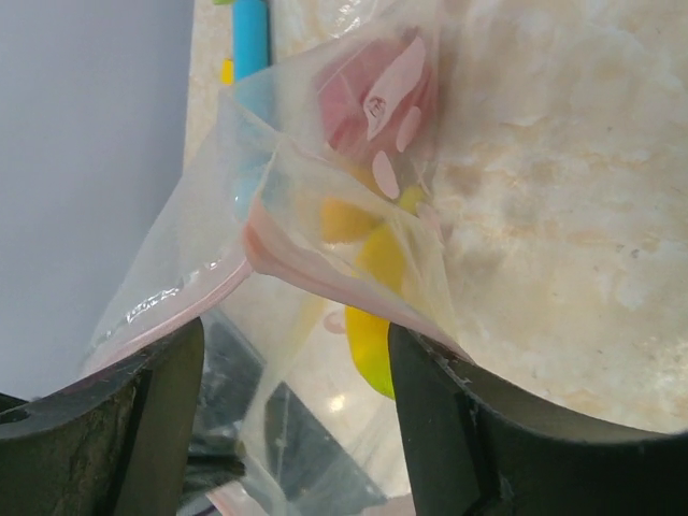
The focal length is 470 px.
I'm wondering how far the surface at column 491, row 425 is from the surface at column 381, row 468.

0.353 metres

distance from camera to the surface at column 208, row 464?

0.168 metres

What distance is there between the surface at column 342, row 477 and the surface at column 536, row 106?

0.349 metres

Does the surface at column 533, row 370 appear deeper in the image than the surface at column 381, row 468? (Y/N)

N

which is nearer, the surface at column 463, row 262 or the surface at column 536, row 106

The surface at column 536, row 106

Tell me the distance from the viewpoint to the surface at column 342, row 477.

0.430 metres

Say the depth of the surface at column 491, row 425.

0.072 metres

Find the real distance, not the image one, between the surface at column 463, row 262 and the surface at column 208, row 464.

0.201 metres

